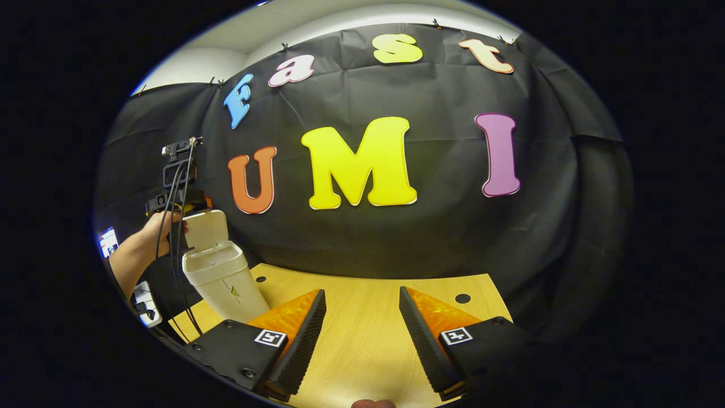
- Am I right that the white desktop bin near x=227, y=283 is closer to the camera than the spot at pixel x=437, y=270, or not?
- Yes
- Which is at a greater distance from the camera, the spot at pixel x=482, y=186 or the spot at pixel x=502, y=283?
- The spot at pixel x=502, y=283
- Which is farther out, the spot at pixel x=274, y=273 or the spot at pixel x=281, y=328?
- The spot at pixel x=274, y=273
